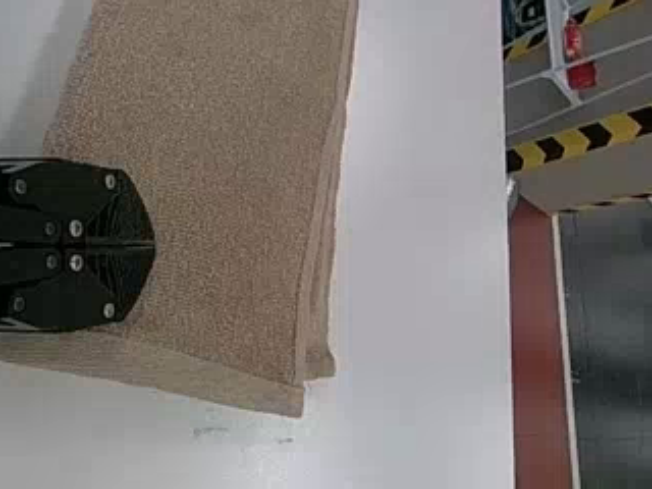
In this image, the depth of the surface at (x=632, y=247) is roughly 4.427 m.
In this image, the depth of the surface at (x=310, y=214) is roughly 0.276 m.
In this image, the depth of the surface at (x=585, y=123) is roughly 2.063 m.
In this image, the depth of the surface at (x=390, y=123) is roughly 0.365 m.
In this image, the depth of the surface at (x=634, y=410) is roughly 3.567 m.
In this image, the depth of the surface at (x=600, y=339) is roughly 3.271 m.
